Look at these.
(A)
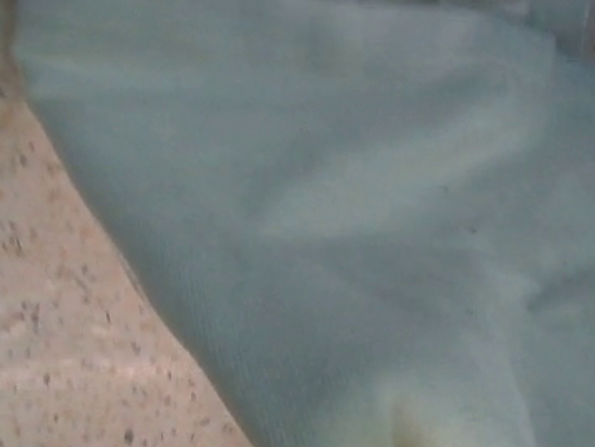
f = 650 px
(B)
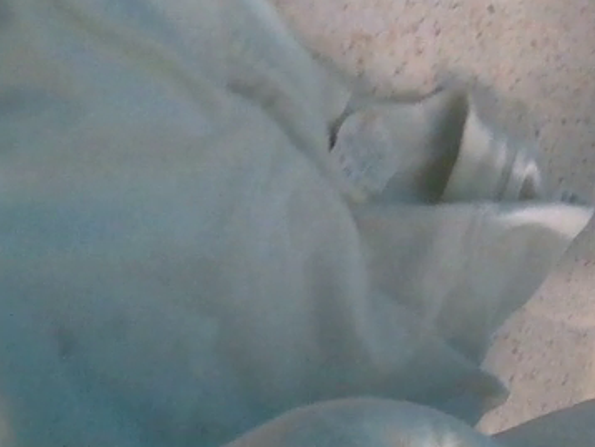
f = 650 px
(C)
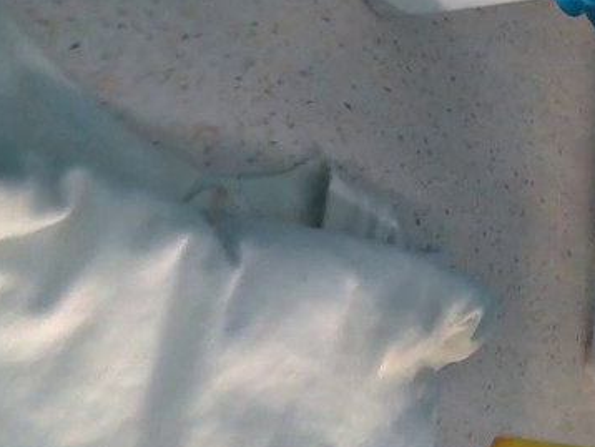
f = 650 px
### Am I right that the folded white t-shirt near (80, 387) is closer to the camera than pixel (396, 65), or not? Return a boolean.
true

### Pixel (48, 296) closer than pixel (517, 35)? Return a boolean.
true

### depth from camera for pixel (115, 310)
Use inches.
The range from the camera to pixel (115, 310) is 6.8 in.

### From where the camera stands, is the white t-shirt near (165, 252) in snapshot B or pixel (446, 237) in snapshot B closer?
Of the two, the white t-shirt near (165, 252) in snapshot B and pixel (446, 237) in snapshot B, the one nearest the camera is the white t-shirt near (165, 252) in snapshot B.

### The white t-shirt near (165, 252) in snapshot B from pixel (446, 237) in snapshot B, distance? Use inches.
The white t-shirt near (165, 252) in snapshot B and pixel (446, 237) in snapshot B are 4.7 in apart.

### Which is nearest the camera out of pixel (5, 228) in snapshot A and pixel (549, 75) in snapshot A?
Between pixel (5, 228) in snapshot A and pixel (549, 75) in snapshot A, the one more in the foreground is pixel (5, 228) in snapshot A.

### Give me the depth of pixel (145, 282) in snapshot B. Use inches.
From the lens, pixel (145, 282) in snapshot B is about 7.1 in away.

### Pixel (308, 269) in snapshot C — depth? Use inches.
The camera's distance to pixel (308, 269) in snapshot C comes out to 8.0 in.

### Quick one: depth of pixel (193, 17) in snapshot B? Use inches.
The distance from the camera to pixel (193, 17) in snapshot B is 7.1 in.

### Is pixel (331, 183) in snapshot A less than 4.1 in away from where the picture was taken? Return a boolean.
false

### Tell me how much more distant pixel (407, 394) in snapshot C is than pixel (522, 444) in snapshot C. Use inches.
Measured from the camera, pixel (407, 394) in snapshot C sits behind pixel (522, 444) in snapshot C by 3.3 in.

